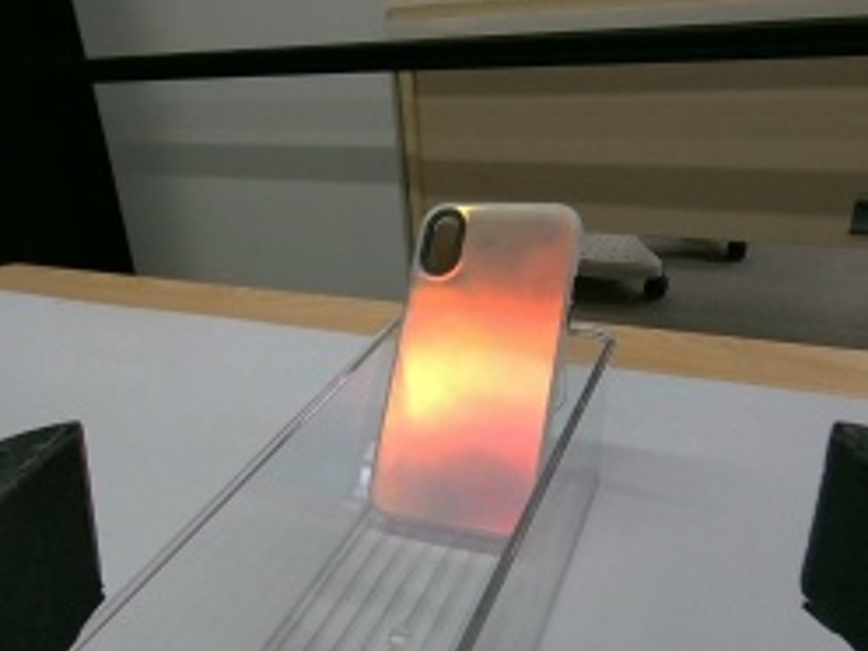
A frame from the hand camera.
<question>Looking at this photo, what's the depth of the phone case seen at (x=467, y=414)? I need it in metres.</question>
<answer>0.324 metres</answer>
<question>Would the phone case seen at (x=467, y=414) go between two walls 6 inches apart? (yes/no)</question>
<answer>Yes</answer>
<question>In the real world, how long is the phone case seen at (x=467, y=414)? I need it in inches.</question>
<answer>5.6 inches</answer>
